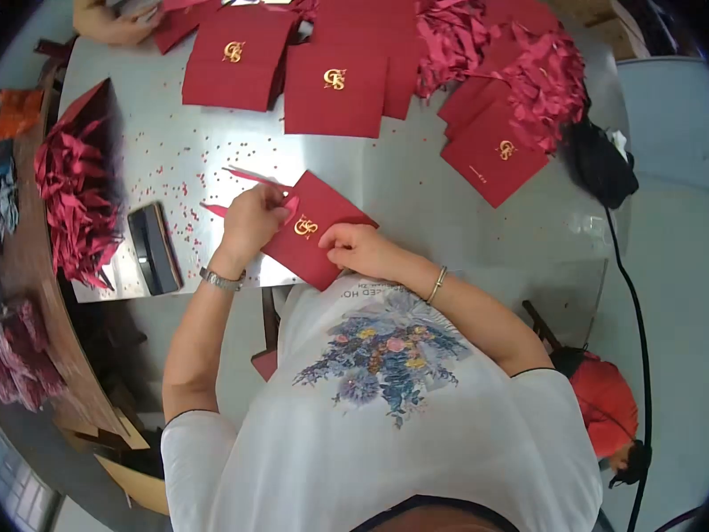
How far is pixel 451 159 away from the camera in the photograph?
400 mm

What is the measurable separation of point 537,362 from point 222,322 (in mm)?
391

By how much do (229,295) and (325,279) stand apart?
0.155 metres

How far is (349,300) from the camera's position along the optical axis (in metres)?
0.353

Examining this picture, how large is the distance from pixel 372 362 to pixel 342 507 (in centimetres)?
14.6

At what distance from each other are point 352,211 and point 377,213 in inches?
23.35

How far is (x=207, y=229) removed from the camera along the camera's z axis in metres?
0.394

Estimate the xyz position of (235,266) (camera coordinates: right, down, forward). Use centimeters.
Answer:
(-14.1, 0.0, 30.0)

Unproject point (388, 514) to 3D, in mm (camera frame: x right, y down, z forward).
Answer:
(22, 161, 120)

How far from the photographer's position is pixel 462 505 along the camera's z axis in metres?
0.118

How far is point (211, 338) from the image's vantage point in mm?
283

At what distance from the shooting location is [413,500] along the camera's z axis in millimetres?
127

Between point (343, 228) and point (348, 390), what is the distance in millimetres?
224

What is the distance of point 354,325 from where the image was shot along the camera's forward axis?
305 millimetres

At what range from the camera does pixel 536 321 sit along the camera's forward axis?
1303 millimetres

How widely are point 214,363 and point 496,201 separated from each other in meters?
0.504

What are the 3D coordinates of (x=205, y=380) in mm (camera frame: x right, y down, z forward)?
(-177, 134, 266)

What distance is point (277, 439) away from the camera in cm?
17.9
